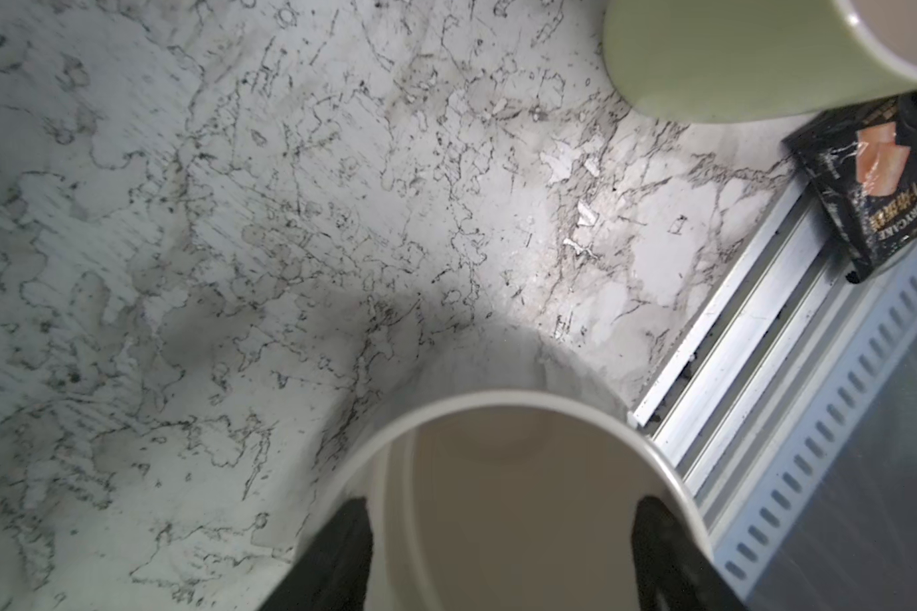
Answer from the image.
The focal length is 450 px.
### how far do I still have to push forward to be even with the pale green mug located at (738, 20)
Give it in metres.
0.060 metres.

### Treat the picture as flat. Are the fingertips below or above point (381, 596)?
Above.

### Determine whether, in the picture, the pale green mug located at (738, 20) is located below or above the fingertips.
Above.

